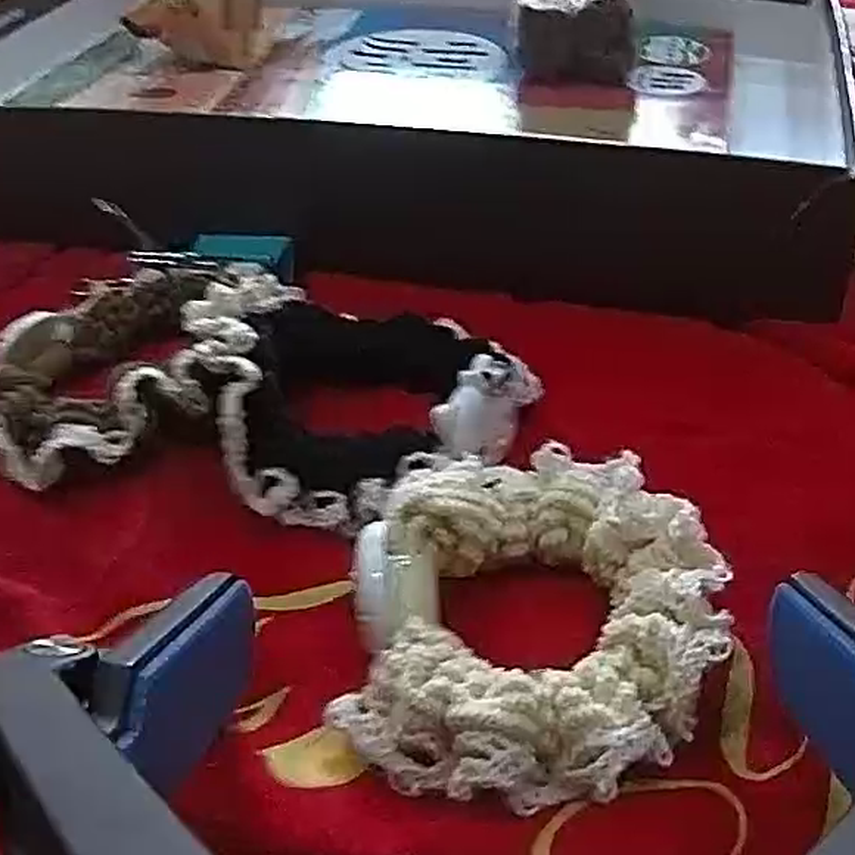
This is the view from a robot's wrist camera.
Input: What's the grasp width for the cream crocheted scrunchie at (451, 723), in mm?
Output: 56 millimeters
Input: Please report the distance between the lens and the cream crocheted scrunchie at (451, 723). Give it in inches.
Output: 5.6 inches
